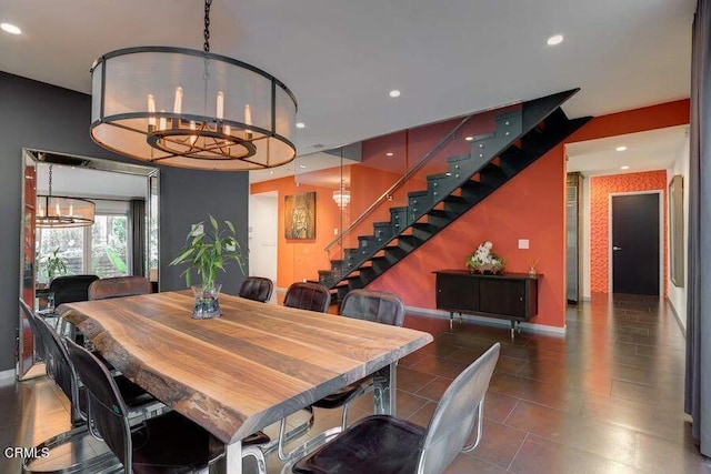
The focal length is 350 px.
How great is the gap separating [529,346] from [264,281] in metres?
3.13

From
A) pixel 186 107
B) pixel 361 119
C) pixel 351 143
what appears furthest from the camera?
pixel 351 143

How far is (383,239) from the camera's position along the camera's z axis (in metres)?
5.45

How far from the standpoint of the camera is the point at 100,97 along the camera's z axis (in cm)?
161

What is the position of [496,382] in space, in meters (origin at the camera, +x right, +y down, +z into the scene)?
(1.24, 1.28, 3.05)

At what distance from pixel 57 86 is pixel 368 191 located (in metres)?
4.12

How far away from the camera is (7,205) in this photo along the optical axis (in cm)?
313

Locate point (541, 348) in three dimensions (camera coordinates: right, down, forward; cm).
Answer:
(215, 128, 400)

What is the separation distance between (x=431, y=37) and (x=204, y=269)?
7.65ft

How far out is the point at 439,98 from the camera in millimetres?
3777

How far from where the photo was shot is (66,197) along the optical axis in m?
3.48

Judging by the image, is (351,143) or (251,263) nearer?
(351,143)

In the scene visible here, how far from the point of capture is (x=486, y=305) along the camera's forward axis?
4621mm

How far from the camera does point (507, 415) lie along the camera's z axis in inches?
97.2

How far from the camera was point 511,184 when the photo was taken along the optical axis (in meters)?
4.96

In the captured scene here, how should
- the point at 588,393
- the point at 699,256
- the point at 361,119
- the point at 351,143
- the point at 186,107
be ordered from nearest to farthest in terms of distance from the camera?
the point at 186,107
the point at 699,256
the point at 588,393
the point at 361,119
the point at 351,143

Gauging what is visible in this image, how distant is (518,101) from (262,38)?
110 inches

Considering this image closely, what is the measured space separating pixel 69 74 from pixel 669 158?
813 cm

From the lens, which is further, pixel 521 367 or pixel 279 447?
pixel 521 367

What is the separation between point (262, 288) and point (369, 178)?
3.48 metres

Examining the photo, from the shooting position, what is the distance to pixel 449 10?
2.32 meters

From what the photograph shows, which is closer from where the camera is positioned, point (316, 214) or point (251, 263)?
point (316, 214)

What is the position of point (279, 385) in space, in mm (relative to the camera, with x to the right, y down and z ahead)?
(-236, 462, 1075)
